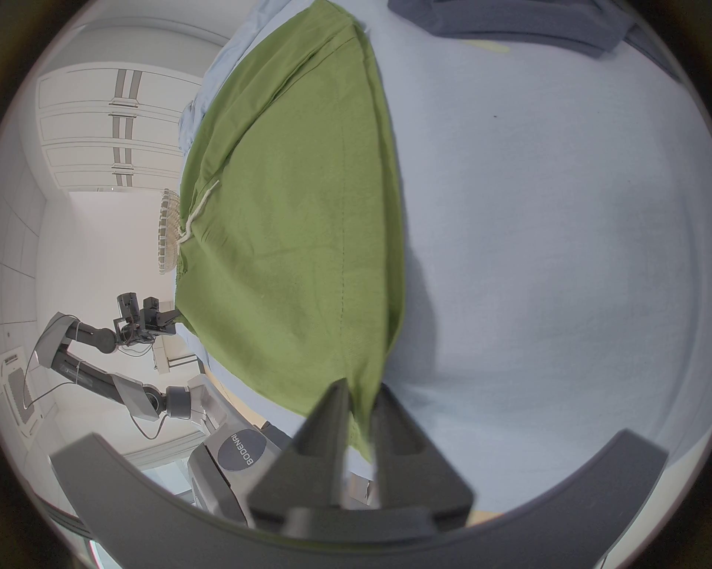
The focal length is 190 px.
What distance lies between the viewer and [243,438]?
0.709ft

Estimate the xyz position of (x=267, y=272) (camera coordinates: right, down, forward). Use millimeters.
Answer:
(-64, -9, 134)

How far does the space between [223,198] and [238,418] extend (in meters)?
0.352

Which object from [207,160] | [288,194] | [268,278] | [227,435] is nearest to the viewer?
[288,194]

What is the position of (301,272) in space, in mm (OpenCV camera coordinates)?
(-32, -8, 113)

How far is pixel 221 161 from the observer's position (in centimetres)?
17.9

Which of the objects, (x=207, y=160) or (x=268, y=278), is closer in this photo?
(x=268, y=278)

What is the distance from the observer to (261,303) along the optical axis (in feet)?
0.450

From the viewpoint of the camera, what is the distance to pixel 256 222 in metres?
0.141

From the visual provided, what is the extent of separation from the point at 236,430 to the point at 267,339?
243 mm

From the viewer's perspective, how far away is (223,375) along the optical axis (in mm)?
255

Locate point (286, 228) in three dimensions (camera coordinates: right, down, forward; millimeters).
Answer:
(-44, -37, 118)

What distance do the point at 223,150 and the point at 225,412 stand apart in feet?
1.406

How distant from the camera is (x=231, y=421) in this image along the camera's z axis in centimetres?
25.3

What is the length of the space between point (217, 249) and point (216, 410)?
35.5 centimetres

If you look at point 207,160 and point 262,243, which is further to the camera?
point 207,160

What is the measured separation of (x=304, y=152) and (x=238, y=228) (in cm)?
10.3

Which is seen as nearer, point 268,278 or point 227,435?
point 268,278

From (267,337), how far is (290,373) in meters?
0.033

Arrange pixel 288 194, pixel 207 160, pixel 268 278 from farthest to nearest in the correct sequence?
1. pixel 207 160
2. pixel 268 278
3. pixel 288 194

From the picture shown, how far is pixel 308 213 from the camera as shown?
0.103 metres

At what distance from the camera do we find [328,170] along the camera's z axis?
92mm

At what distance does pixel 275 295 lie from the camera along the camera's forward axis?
0.129 m
